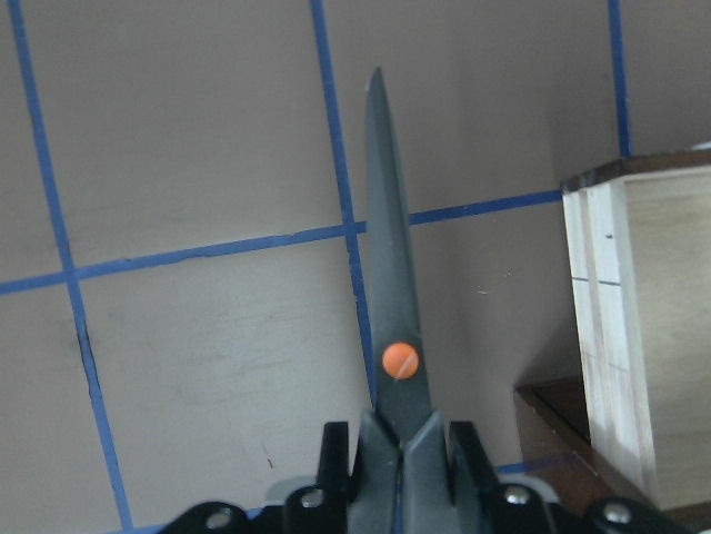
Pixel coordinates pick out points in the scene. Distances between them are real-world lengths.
| measured distance point <118, 376> to point <314, 345> | 17.5 cm |
| camera-to-point <634, 407> distance | 28.2 cm |
| point <216, 118> distance to camera | 42.8 cm |
| viewer distance to point <118, 376> | 45.1 cm |
| point <542, 148> distance from lens | 43.6 cm |
| distance from point <232, 419> to point <634, 407> | 32.3 cm |
| point <314, 345> depth estimate | 45.1 cm |
